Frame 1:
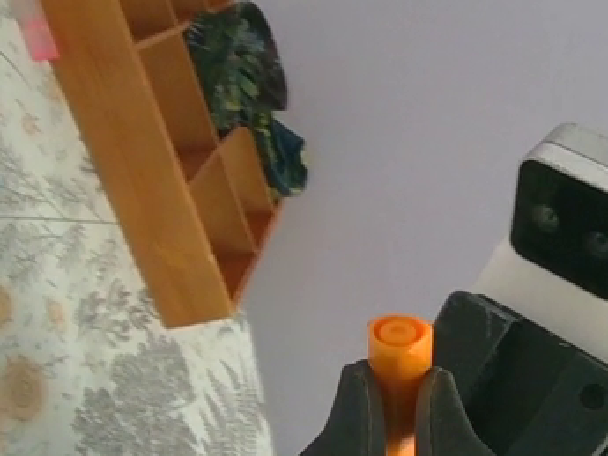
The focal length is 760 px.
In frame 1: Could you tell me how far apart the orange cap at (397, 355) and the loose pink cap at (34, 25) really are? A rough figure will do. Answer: Approx. 14 inches.
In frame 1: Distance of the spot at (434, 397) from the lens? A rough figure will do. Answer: Approx. 5 inches.
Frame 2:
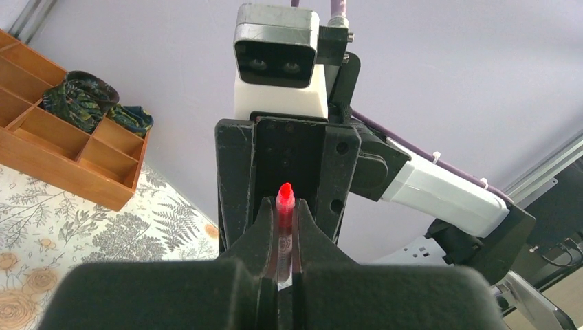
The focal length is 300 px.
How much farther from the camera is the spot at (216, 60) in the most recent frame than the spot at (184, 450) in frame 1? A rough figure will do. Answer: 6 inches.
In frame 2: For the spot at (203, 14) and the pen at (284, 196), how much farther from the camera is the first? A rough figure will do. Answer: Approx. 20 inches.
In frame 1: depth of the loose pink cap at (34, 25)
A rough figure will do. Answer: Approx. 17 inches.
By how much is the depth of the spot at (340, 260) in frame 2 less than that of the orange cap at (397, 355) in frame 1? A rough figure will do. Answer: 2 inches.
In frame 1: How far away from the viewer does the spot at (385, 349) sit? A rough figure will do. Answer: Approx. 5 inches.
